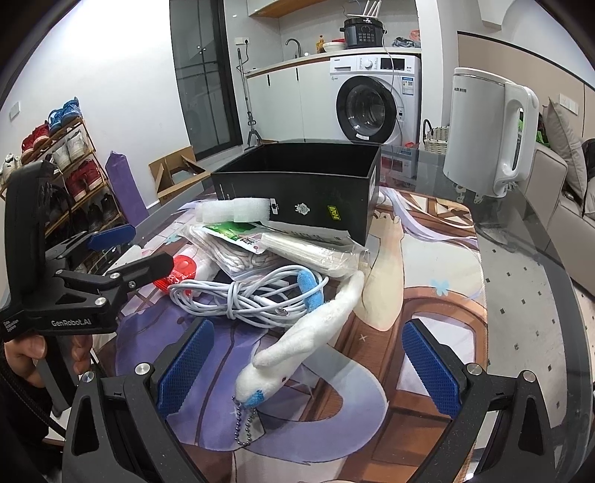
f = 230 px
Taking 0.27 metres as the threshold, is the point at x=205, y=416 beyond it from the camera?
Nope.
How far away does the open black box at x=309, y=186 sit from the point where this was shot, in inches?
7.9 inches.
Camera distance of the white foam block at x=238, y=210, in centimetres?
20.2 centimetres.
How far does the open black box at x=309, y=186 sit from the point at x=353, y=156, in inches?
4.5 inches.
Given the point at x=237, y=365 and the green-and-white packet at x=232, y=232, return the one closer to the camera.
The point at x=237, y=365.
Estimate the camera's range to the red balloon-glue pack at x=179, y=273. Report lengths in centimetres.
18.6 centimetres.
